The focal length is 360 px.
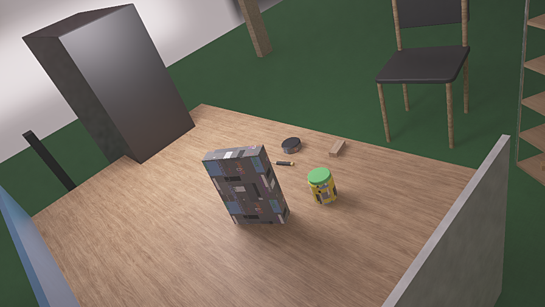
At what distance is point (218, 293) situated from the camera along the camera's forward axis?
1066mm

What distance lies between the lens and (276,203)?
1.158 meters

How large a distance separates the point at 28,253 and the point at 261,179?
2.444 ft

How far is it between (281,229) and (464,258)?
1.750 feet

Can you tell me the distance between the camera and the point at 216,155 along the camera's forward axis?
1.129 m

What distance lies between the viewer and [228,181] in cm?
115.6

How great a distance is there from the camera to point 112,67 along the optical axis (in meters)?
1.680

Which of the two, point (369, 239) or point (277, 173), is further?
point (277, 173)

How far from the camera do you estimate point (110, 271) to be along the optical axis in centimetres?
128.9

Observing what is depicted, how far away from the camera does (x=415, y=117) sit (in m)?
2.498

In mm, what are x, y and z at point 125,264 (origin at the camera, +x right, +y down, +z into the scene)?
(-526, 395, 1297)

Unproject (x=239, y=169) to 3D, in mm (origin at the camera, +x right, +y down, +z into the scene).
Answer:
(-100, 49, 1108)

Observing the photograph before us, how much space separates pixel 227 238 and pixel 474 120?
1832 mm

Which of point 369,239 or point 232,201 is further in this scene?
point 232,201

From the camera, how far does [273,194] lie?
113.8 cm

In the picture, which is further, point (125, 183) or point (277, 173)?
point (125, 183)

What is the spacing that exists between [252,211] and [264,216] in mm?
47
